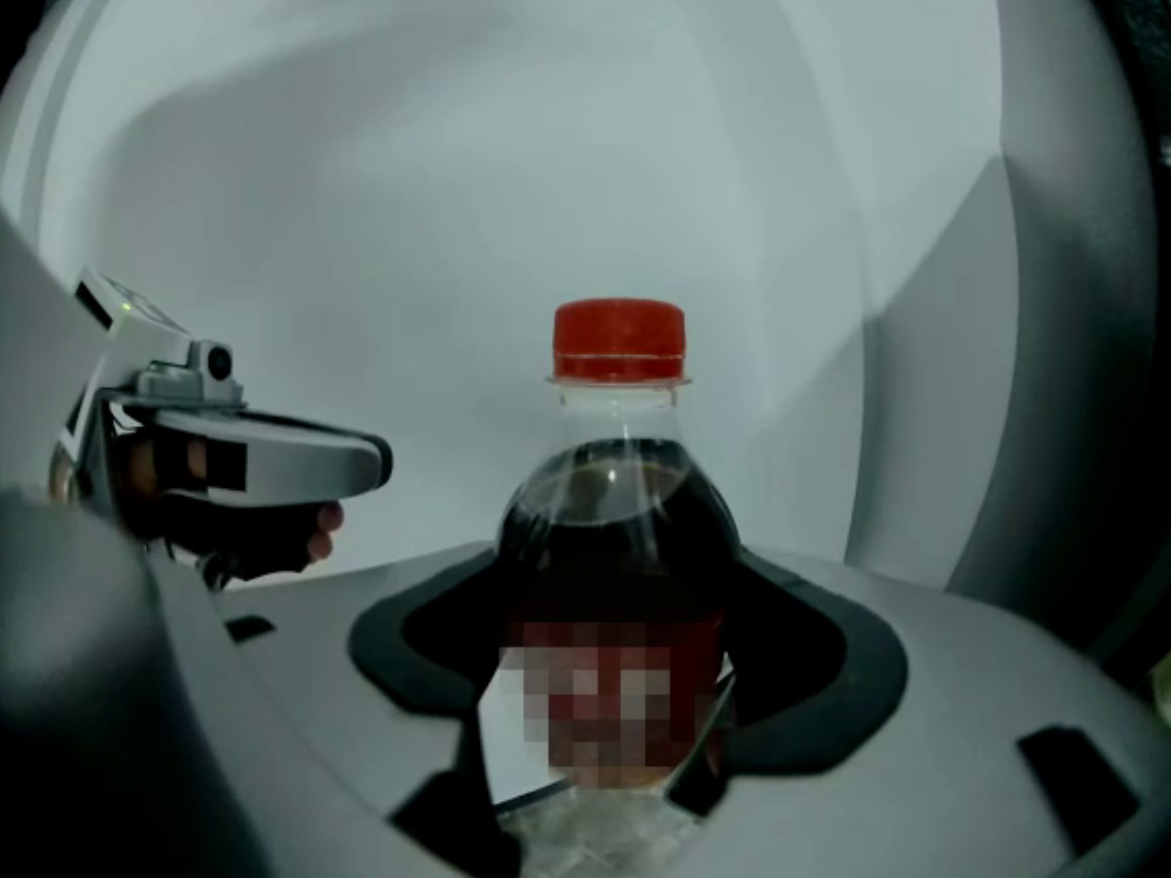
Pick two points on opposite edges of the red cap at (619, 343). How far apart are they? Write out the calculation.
Physical size ≈ 2.2 cm
Endpoints: (619, 299), (619, 384)
Apparent size = 384 − 299 = 85 px
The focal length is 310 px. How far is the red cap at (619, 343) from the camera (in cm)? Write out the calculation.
Depth = focal length × physical size ÷ apparent size = 310 × 2.2 ÷ 85 = 8.0 cm
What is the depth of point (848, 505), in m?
0.37
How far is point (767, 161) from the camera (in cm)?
31.8
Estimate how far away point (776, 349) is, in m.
0.41
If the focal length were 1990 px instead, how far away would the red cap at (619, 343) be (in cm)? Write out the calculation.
Depth = focal length × physical size ÷ apparent size = 1990 × 2.2 ÷ 85 = 51.5 cm
